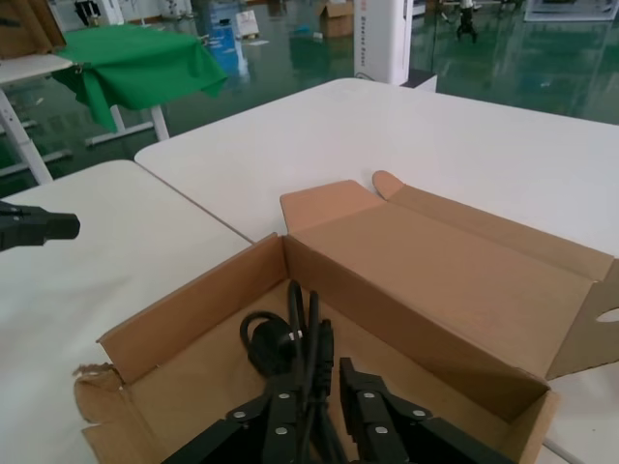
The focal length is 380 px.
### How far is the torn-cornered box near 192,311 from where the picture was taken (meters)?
0.31 meters.

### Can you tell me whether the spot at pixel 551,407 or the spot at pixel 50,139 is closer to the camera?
The spot at pixel 551,407.

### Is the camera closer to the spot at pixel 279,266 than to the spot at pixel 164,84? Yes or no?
Yes.

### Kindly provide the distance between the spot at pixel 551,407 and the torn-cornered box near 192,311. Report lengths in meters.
0.26 meters.

